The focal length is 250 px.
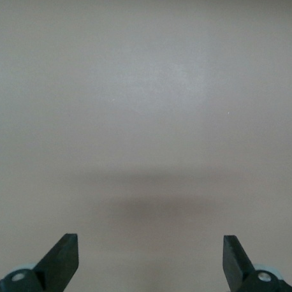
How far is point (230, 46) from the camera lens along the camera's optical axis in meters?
0.56

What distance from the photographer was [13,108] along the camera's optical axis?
0.61 meters

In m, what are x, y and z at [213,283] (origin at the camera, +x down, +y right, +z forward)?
(0.359, 0.176, 0.627)

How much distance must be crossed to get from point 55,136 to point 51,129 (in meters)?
0.02

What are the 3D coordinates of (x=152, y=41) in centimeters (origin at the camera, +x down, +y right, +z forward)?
(-24.1, 1.6, 57.0)

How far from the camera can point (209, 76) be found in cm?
57.1

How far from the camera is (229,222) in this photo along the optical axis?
60.6 cm

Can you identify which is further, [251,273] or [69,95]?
[69,95]

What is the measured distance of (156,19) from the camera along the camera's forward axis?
1.853ft

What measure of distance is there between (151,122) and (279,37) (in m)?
0.36

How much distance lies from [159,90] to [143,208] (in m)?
0.29

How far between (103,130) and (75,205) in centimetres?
20.0

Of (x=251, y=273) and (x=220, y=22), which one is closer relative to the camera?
(x=251, y=273)

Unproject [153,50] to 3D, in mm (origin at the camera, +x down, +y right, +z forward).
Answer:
(-222, 19, 572)

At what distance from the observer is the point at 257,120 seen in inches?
22.61

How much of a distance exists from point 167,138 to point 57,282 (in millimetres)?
483

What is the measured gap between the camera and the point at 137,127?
0.59 m

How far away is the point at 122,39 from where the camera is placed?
57.4 centimetres

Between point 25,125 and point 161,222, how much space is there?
0.40 metres

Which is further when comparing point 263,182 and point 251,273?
point 263,182

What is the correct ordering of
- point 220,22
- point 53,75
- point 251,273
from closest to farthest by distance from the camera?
1. point 251,273
2. point 220,22
3. point 53,75

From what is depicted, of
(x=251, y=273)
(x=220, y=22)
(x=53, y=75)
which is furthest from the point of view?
(x=53, y=75)

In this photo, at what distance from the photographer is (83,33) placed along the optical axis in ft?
1.90
